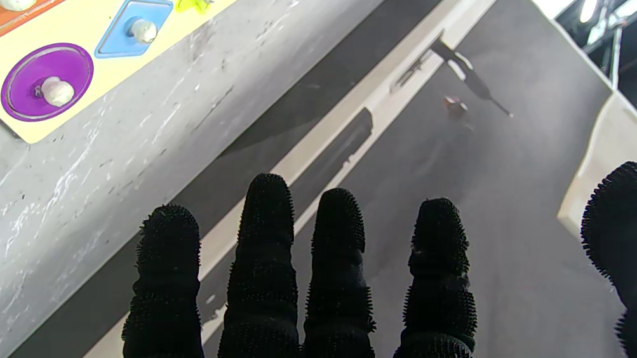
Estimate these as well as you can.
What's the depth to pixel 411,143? Close to 0.686 meters.
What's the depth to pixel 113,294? Close to 0.446 meters.
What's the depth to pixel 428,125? Close to 0.712 meters.
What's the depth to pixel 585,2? Close to 3.388 meters.
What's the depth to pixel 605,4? Close to 3.333 meters.
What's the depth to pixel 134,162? Close to 0.336 meters.
